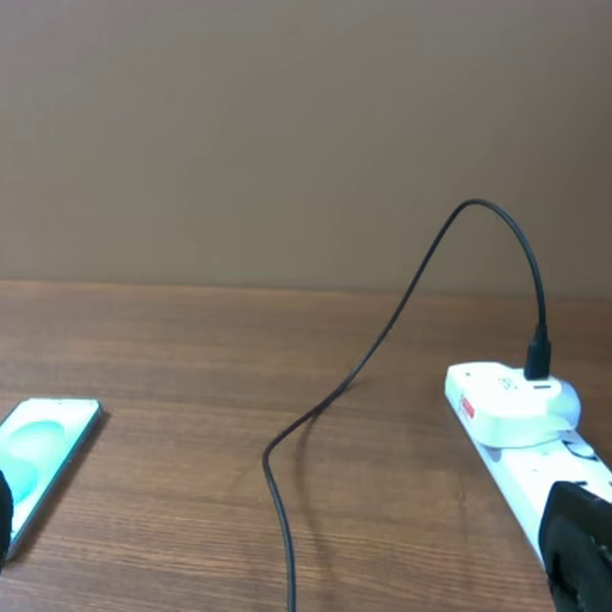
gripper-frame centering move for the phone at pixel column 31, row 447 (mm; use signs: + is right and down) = -174, 180
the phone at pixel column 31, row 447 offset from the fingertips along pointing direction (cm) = 23.6
